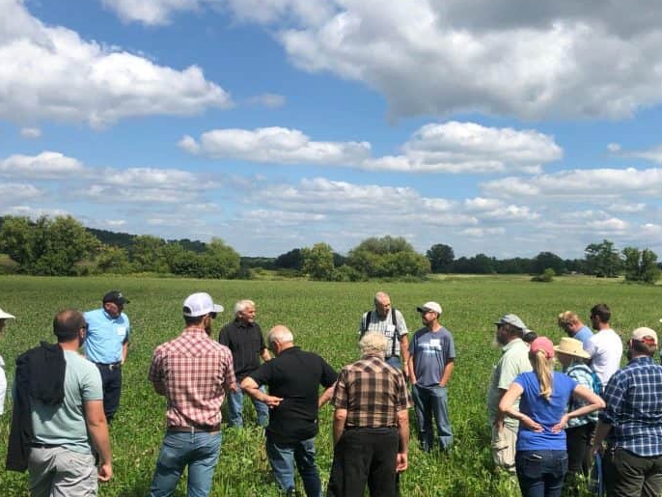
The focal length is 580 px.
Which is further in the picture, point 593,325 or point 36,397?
point 593,325

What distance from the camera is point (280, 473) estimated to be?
19.7 feet

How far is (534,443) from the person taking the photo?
4.92m

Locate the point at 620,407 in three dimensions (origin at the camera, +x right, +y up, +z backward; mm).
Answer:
(2622, -1447, -4918)

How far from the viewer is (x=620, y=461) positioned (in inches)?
192

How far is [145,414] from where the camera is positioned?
1021 centimetres

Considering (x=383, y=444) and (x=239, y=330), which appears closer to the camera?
(x=383, y=444)

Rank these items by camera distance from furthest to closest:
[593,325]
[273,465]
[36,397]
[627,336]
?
[627,336]
[593,325]
[273,465]
[36,397]

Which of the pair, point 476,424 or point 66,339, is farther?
point 476,424

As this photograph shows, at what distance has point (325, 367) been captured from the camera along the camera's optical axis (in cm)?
589

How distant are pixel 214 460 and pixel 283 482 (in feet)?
3.44

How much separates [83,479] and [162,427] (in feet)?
15.4

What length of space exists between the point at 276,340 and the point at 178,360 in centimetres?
106

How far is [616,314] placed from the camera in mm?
37987

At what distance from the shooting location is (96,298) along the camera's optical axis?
148ft

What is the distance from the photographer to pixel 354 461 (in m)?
5.09

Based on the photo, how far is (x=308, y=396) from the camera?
5709mm

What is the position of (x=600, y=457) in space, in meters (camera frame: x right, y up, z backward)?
(3.12, -2.43, -6.26)

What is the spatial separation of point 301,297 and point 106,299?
41.5m

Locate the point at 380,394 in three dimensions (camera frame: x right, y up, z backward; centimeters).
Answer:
(45, -132, -510)

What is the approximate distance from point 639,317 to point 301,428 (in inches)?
1473

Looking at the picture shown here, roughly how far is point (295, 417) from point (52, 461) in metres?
2.08

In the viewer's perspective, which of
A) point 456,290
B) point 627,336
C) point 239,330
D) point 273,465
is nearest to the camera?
point 273,465
